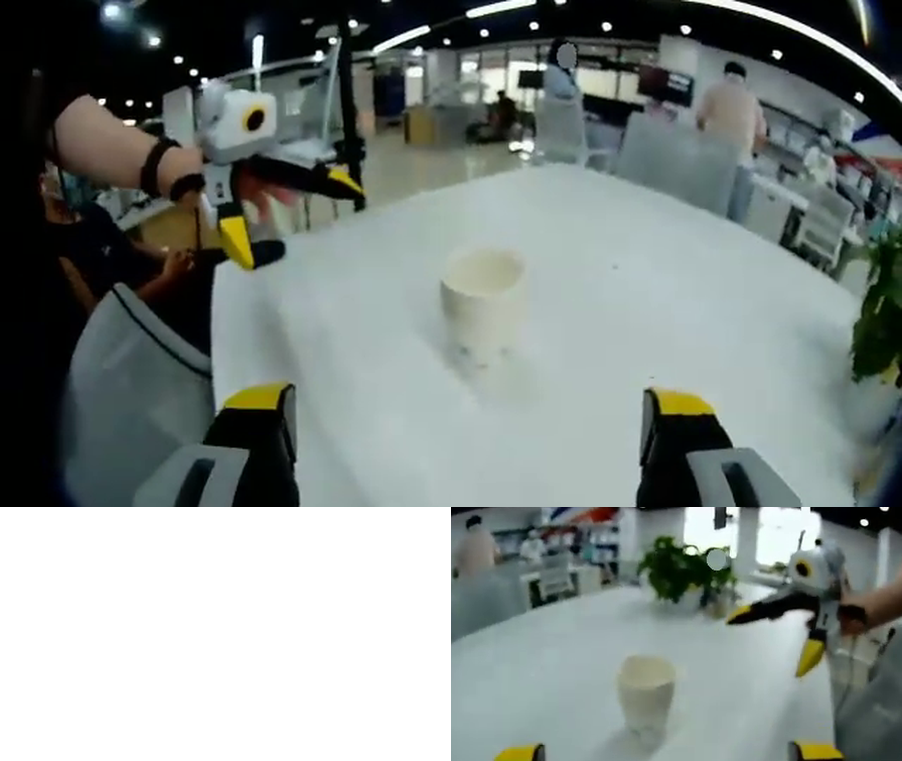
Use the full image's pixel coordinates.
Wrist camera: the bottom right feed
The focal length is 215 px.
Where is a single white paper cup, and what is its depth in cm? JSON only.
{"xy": [645, 694], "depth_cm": 23.6}
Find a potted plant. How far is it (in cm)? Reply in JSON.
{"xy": [678, 573], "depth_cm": 72.6}
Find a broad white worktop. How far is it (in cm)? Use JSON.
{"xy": [518, 699], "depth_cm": 35.3}
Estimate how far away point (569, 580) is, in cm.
262.3
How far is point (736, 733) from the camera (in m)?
0.308
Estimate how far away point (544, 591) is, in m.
2.380
